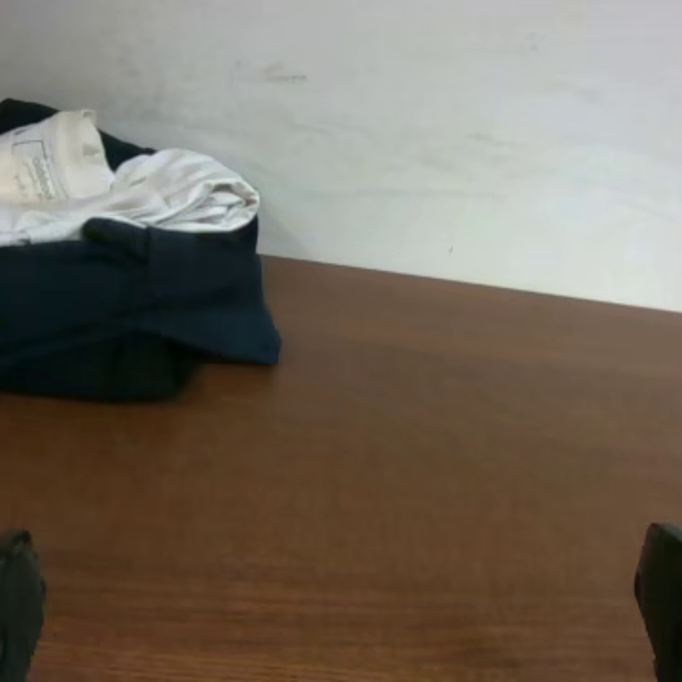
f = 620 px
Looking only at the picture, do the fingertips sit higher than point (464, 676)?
yes
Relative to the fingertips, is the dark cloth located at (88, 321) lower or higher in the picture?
higher
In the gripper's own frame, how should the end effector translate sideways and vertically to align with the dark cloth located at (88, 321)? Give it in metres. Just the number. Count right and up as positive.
(-0.155, -0.079)
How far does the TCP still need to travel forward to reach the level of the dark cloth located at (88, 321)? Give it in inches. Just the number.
10.5
